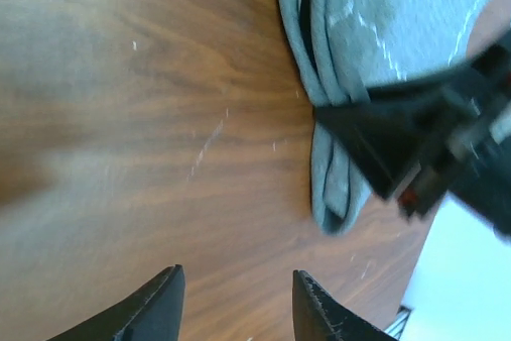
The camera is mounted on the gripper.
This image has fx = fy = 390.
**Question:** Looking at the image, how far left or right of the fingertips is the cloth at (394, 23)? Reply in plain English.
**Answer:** Should be 0.12 metres right.

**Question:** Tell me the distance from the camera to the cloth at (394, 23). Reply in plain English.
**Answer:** Roughly 0.31 metres from the viewpoint.

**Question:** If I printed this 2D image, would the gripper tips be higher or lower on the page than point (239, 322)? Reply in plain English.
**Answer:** The gripper tips are higher in the 2D image.

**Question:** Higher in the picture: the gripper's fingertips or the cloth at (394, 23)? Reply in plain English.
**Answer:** In the picture, the cloth at (394, 23) appears higher than the gripper's fingertips.

